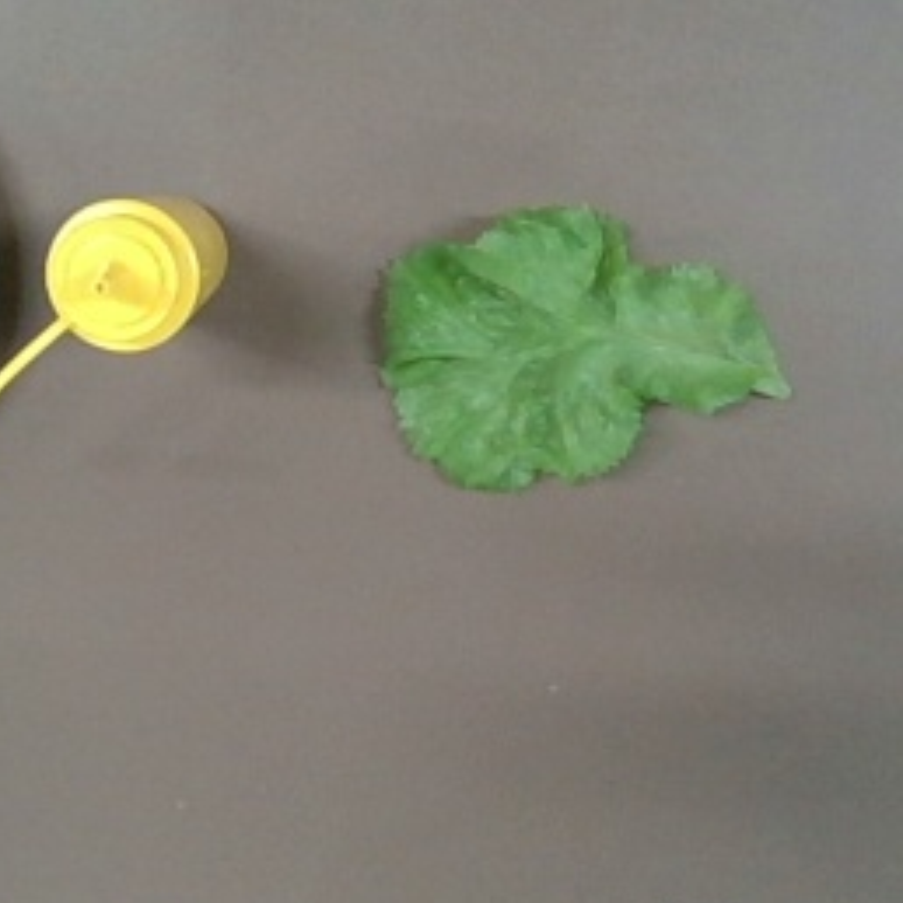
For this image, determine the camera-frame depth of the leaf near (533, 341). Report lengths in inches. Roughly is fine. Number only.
22
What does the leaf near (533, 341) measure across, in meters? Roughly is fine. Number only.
0.14
